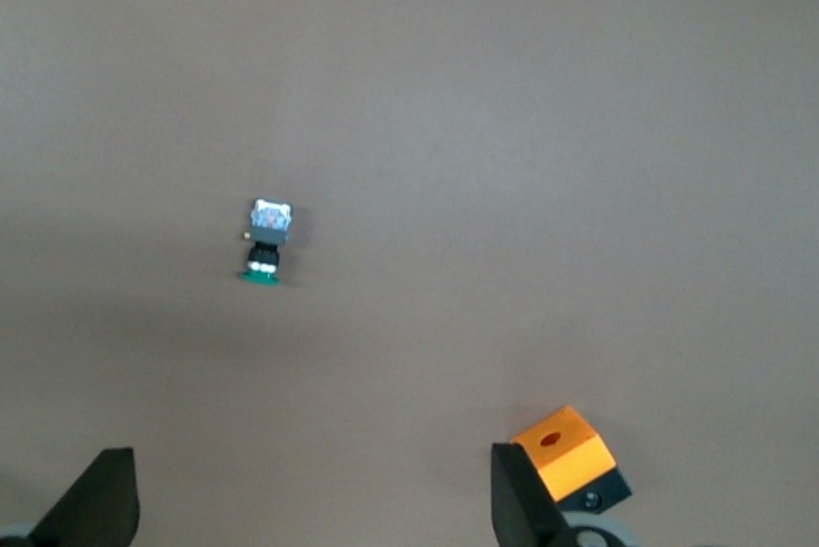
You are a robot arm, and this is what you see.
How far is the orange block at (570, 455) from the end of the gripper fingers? 0.434 m.
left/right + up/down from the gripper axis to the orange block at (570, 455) 0.204 m to the right, 0.174 m down.
